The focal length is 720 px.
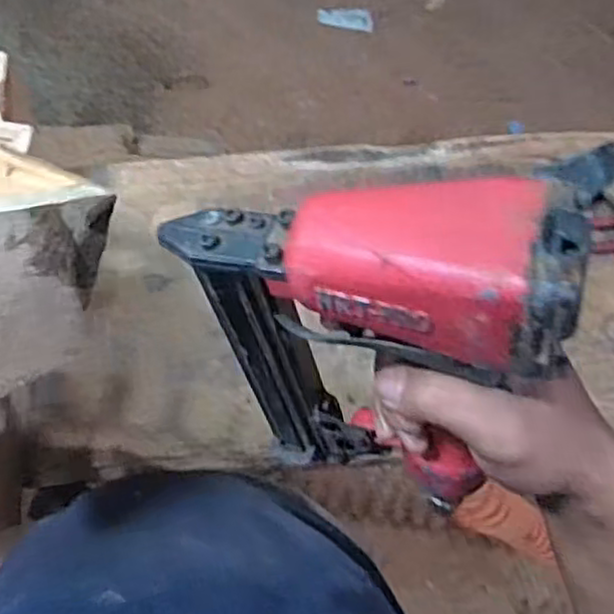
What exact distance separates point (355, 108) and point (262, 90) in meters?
0.257

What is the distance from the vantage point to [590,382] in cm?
95.9

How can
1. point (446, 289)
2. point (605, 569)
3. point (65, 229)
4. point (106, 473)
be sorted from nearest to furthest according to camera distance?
point (446, 289) < point (65, 229) < point (605, 569) < point (106, 473)

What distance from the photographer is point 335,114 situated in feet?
6.160

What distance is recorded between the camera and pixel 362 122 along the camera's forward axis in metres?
1.861

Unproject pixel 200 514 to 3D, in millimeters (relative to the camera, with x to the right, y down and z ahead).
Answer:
(-64, 120, 421)

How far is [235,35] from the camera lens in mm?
1953

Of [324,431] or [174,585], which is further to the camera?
[324,431]

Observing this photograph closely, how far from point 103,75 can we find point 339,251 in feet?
5.962

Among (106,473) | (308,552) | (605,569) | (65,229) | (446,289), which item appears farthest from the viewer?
(106,473)

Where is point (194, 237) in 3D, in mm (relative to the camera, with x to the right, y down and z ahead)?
(-51, -31, 316)

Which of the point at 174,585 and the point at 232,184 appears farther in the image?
the point at 232,184

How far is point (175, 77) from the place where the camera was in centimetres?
191.6

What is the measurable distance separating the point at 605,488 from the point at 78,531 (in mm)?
283

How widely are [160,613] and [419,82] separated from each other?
68.89 inches

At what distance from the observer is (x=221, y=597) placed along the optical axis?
342mm

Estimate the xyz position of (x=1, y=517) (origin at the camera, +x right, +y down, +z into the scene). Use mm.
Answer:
(-362, 249, 819)

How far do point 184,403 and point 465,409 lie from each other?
2.057ft

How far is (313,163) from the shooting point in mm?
994

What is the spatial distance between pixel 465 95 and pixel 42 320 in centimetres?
169.8

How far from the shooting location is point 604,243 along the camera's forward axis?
3.274 feet

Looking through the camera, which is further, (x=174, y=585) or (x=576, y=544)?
(x=576, y=544)

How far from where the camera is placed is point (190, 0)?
1.975 metres
